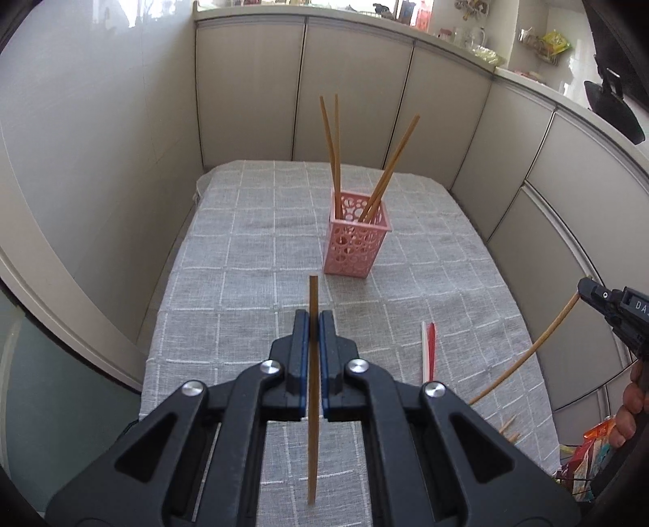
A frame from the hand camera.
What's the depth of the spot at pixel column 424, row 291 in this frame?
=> 0.339 m
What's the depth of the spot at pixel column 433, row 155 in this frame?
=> 1.037 m
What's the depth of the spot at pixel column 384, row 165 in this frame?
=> 1.085 m
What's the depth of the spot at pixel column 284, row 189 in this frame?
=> 0.464 m
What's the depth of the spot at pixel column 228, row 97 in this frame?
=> 0.783 m
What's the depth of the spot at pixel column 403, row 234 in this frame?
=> 0.419 m
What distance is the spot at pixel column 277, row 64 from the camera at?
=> 0.712 m
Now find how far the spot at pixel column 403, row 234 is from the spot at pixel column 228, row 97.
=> 0.843 m
